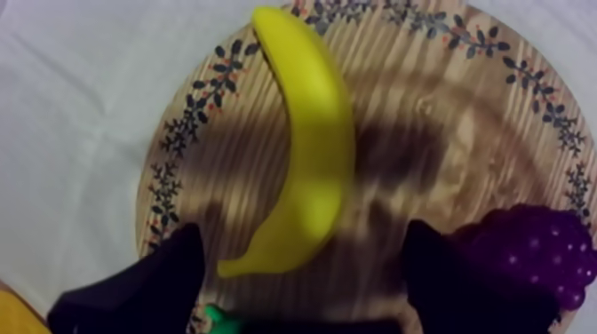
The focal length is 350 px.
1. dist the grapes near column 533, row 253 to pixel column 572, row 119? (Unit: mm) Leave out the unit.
96
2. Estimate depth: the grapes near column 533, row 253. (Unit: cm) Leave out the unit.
15.2
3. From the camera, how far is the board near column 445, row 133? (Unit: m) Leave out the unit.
0.193
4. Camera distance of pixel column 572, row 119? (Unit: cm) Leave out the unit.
17.0
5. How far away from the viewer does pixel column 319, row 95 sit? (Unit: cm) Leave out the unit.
16.6
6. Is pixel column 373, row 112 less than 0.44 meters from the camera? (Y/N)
Y
